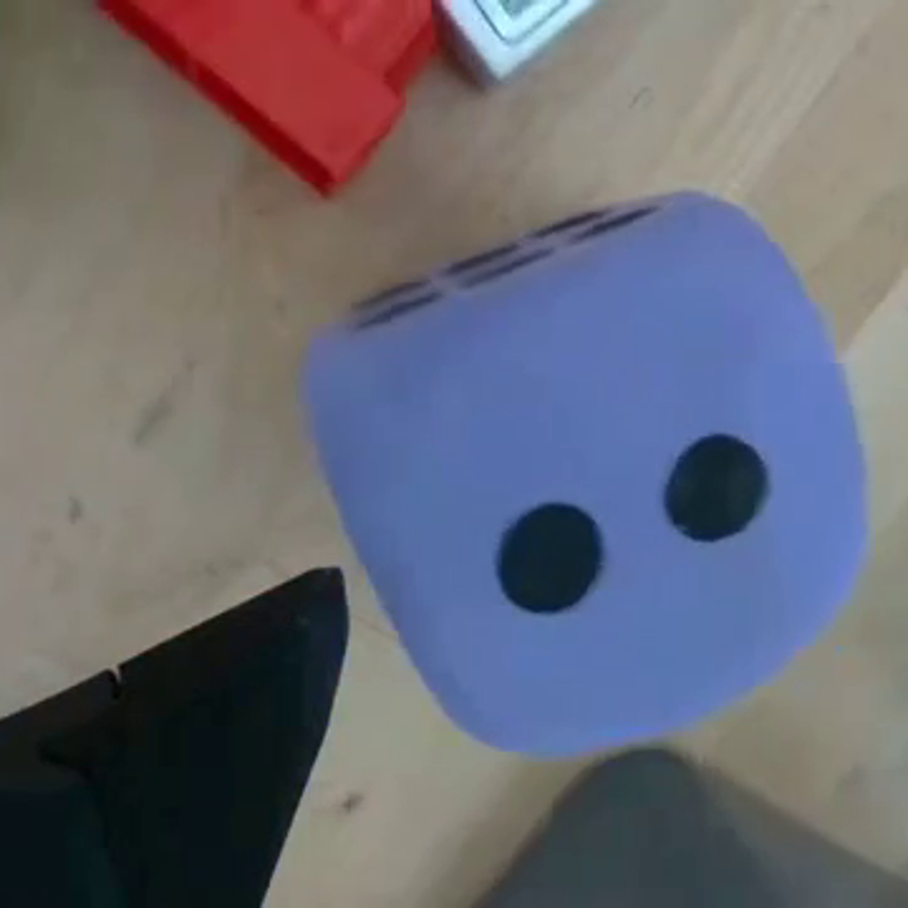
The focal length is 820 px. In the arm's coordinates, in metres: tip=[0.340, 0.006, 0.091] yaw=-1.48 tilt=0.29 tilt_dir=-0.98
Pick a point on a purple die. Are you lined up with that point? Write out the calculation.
Purple die: at (583, 419)
Where the gripper would land: (603, 558)
Gap right in the image ≈ -0.004 m
Gap up in the image ≈ 0.021 m
Image right, in the arm's axes = (cos(yaw), sin(yaw)) = (cos(-1.48), sin(-1.48)) = (0.091, -0.996)
Image up, in the arm's axes = (-sin(yaw), cos(yaw)) = (0.996, 0.091)
Move = gap right · image right + gap up · image up = -0.004 · (0.091, -0.996) + 0.021 · (0.996, 0.091) = (0.021, 0.006) m
New position = tip + move = (0.340, 0.006) + (0.021, 0.006) = (0.361, 0.012) m
Distance to move = √(0.021² + 0.006²) = 0.022 m
Lined up (within 0.02 m)? 0.022 ≥ 0.02, so no
